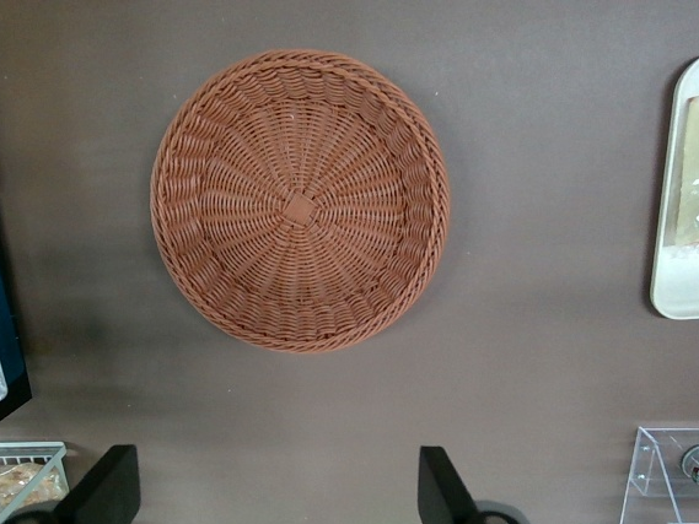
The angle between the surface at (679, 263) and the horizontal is 1 deg.
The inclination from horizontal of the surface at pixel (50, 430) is 0 deg.
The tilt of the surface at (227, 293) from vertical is 35 deg.
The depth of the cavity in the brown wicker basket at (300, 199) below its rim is 4.4 centimetres.
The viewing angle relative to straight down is 13 deg.
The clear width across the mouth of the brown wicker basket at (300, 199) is 27.3 centimetres.
